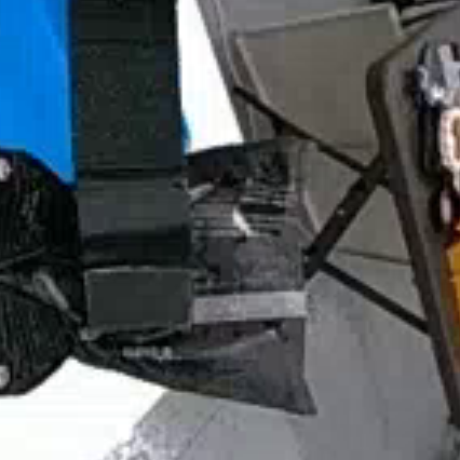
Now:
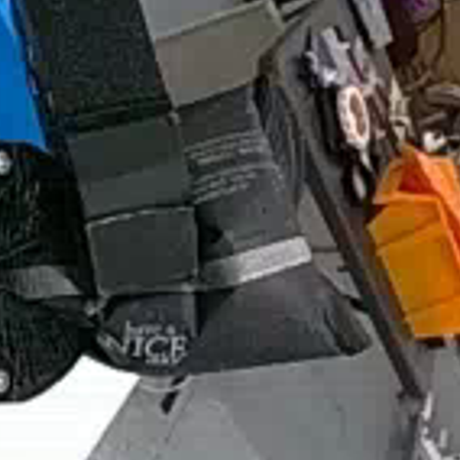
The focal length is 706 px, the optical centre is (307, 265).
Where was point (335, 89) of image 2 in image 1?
[440, 108]
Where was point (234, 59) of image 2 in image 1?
[349, 60]
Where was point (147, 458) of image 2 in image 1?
[190, 431]
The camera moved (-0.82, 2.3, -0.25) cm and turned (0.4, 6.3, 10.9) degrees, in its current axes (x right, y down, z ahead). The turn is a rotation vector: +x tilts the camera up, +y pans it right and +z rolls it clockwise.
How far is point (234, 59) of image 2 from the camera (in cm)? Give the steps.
In image 1: (349, 60)
Lens distortion: small
With the camera's turn undone = (349, 60) rotated by (-0.4, -6.3, -10.9) degrees = (233, 68)
Disparity in y = 68 - 59 = 9 px, too small to triangulate
Depth by eye: about 198.6 cm
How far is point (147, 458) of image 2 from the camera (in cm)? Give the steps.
In image 1: (190, 431)
Lens distortion: small
With the camera's turn undone = (190, 431) rotated by (-0.4, -6.3, -10.9) degrees = (144, 467)
Disparity in y = 467 - 458 = 9 px, too small to triangulate
Depth by eye: about 182.2 cm
